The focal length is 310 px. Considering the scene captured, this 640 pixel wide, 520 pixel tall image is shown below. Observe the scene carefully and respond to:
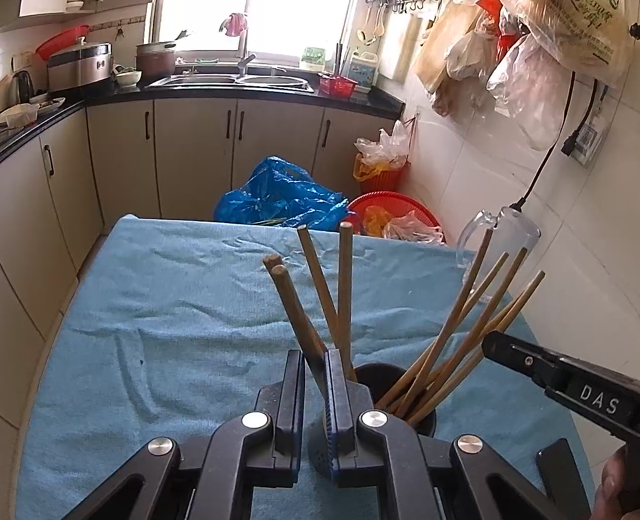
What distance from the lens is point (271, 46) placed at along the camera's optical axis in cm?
145.6

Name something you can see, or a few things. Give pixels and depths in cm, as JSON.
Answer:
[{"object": "black utensil cup", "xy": [425, 421], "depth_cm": 19.9}, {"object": "blue plastic bag", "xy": [277, 195], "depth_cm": 82.1}]

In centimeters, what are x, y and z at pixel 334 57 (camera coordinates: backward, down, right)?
(-148.3, -115.7, 8.7)

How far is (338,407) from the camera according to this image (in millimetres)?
84

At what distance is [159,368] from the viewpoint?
0.273 metres

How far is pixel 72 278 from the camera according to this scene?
1.074 meters

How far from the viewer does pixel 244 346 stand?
322mm

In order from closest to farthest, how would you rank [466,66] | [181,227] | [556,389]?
[556,389], [181,227], [466,66]

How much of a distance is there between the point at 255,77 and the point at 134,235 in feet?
4.198

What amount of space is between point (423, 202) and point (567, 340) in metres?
0.726

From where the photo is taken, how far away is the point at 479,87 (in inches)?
27.33

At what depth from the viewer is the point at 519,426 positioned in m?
0.294

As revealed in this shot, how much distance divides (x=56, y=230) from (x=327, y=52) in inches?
64.53

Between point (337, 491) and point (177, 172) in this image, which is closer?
point (337, 491)

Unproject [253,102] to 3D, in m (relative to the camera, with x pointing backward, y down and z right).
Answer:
(-1.138, -0.657, -0.269)

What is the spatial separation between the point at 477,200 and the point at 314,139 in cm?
77.4

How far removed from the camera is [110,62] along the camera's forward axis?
0.981 meters

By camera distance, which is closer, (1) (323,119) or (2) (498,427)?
(2) (498,427)
